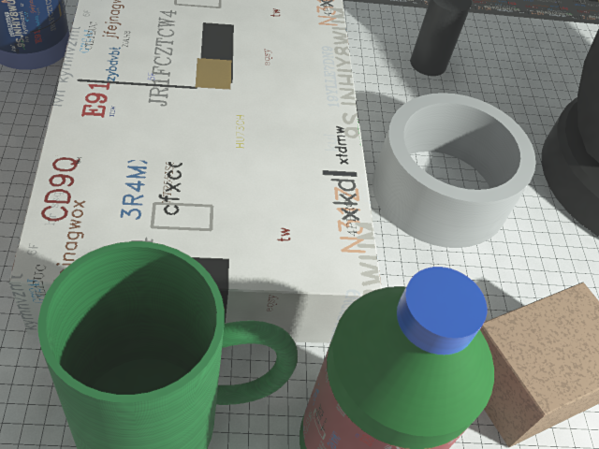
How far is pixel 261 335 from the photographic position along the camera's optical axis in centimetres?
29.2

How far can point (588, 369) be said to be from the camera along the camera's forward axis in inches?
14.16

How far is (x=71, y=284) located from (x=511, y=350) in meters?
0.222

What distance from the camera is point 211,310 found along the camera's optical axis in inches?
11.54

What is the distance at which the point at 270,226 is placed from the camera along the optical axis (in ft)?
1.235

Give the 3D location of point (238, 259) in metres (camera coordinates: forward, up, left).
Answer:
(0.361, -0.018, 0.032)

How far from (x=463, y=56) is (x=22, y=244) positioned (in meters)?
0.392

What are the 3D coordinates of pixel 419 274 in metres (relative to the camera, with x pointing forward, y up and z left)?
(0.258, -0.019, -0.045)

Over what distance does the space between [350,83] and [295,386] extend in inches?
7.91

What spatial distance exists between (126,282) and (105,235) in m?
0.057

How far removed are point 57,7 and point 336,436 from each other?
36.0 centimetres

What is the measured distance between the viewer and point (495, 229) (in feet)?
1.498

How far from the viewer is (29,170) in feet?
1.465

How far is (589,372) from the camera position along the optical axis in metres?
0.358

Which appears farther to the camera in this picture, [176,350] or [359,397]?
[176,350]

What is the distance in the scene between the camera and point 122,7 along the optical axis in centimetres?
47.4

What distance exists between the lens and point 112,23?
462mm

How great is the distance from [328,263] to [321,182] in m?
0.056

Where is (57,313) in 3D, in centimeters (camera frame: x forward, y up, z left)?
(28.1, -3.7, 10.0)
